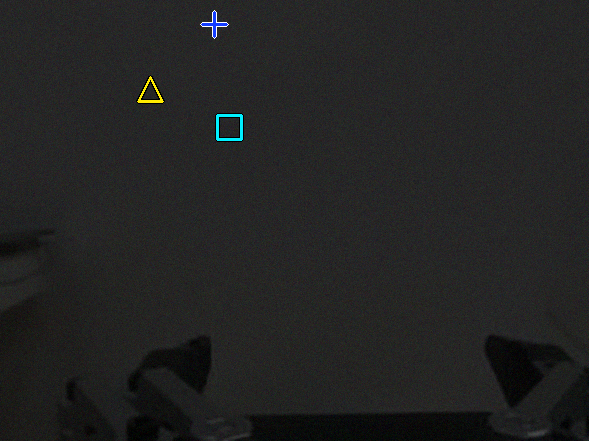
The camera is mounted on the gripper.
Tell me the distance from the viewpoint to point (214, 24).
approx. 632 mm

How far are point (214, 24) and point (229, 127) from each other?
approx. 96 mm

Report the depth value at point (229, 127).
approx. 642 mm

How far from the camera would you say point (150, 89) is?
approx. 644 mm

